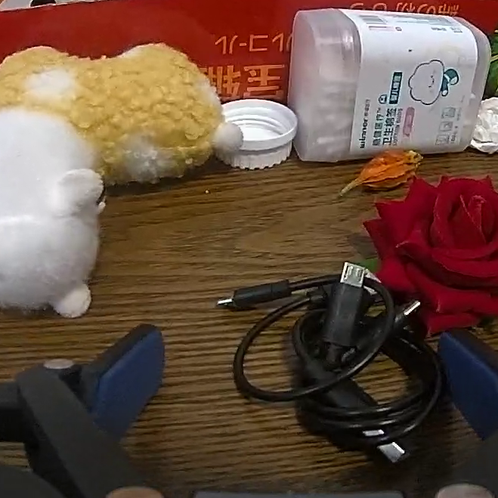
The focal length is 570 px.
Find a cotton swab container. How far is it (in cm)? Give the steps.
Location: (386, 85)
Opposite edges: (386, 150), (391, 12)
Span in pixels = √((391 - 386)² + (150 - 12)²) = 138 px
True span ≈ 6.2 cm
Depth = focal length × true span / span in pixels = 570 × 6.2 / 138 = 25.6 cm
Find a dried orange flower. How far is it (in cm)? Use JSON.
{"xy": [386, 170], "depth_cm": 23.8}
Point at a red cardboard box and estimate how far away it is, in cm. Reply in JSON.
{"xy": [276, 40], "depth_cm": 26.0}
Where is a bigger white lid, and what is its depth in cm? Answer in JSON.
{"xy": [258, 134], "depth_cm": 25.0}
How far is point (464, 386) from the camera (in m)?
0.13
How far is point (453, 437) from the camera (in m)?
0.15
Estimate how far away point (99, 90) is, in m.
0.20
